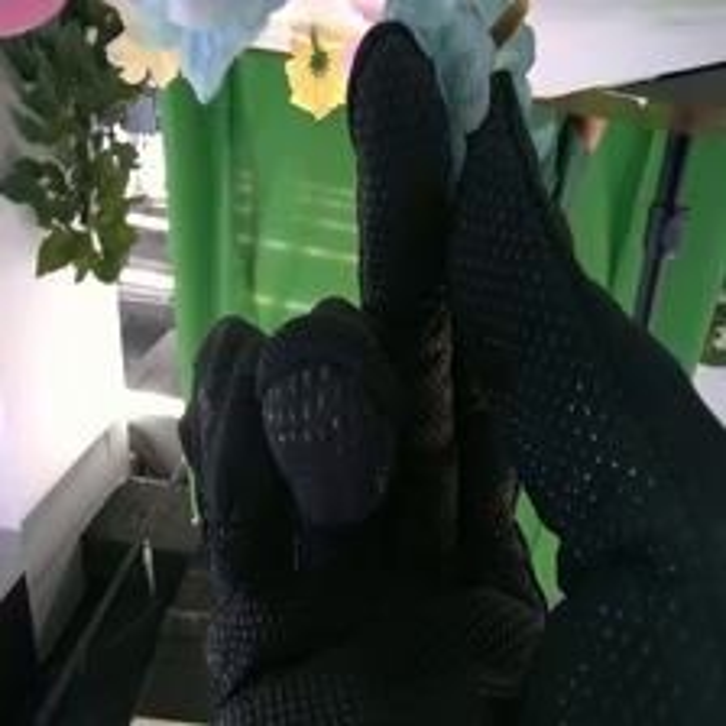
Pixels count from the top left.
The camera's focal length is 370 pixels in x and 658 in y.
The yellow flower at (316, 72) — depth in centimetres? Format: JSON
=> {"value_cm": 22}
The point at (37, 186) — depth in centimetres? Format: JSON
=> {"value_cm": 222}
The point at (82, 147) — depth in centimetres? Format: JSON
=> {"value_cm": 232}
